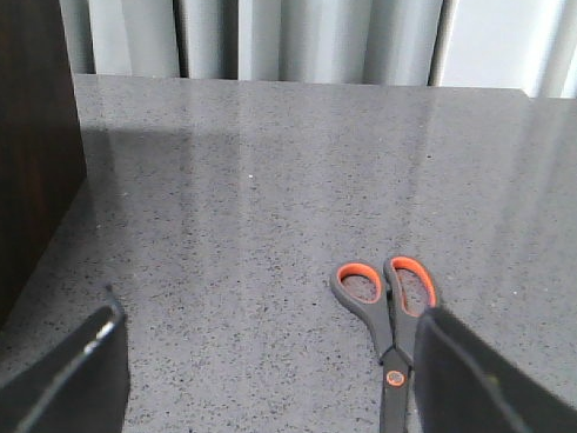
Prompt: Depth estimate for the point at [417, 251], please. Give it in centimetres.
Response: 47.3

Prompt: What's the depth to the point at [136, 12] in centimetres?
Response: 69.9

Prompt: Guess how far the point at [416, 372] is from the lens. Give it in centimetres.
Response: 11.7

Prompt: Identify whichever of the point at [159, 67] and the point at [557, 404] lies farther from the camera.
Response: point at [159, 67]

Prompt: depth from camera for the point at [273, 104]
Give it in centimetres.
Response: 70.3

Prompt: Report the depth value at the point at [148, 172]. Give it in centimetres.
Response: 55.8

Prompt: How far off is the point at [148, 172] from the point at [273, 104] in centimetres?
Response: 20.9

